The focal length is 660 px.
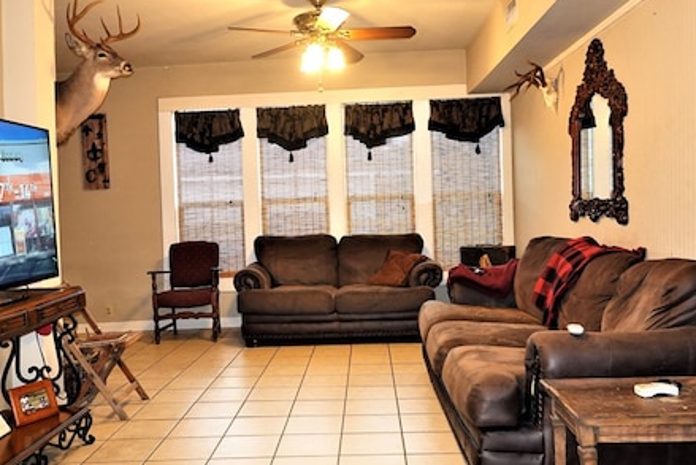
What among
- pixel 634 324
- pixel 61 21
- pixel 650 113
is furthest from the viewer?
pixel 61 21

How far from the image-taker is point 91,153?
6.91 metres

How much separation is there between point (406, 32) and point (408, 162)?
8.07 feet

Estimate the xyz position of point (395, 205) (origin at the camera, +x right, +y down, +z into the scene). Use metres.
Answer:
(0.50, -0.28, 6.98)

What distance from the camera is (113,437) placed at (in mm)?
3703

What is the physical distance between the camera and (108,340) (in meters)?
4.12

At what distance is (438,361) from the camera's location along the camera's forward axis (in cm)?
370

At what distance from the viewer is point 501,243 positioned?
693 centimetres

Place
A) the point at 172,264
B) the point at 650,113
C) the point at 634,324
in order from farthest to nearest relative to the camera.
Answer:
1. the point at 172,264
2. the point at 650,113
3. the point at 634,324

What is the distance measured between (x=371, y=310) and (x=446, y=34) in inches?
104

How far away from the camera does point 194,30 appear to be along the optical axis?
5604 mm

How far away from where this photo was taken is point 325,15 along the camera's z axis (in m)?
4.23

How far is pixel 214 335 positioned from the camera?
6313 mm

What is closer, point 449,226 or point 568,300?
point 568,300

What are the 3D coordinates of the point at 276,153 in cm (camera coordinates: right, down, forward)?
(-76, -84, 698)

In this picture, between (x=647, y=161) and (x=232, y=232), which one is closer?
(x=647, y=161)

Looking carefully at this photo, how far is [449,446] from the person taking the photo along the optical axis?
3372 millimetres

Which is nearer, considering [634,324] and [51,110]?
[634,324]

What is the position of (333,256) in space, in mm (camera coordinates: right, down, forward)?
(-147, 240, 6696)

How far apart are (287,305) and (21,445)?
3.14 m

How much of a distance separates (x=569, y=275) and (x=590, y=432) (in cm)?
199

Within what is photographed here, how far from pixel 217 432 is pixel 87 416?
732mm

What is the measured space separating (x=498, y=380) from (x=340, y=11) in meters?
2.59
